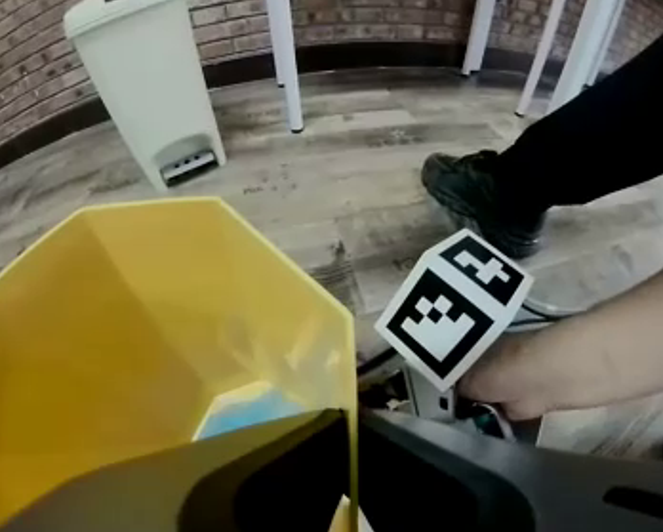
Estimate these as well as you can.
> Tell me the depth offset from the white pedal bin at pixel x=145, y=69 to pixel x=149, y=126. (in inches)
By about 3.1 inches.
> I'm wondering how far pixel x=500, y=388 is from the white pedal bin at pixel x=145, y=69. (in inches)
Roughly 24.8 inches in a straight line.
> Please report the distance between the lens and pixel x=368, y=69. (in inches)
It's 38.7 inches away.
